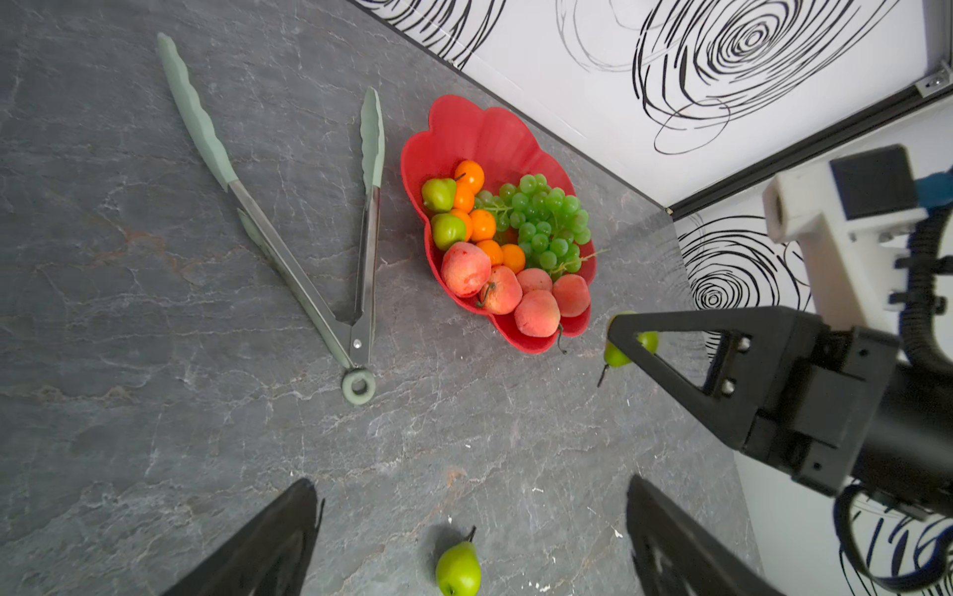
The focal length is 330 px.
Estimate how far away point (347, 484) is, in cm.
22.7
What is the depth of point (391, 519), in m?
0.24
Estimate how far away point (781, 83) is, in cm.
52.4
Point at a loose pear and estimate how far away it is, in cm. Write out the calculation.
Location: (458, 567)
Opposite edges: (438, 560), (478, 560)
Size in pixels = 478 − 438 = 40 px
Physical size ≈ 2.9 cm
Distance from the camera = focal length × physical size ÷ size in pixels = 330 × 2.9 ÷ 40 = 23.9 cm
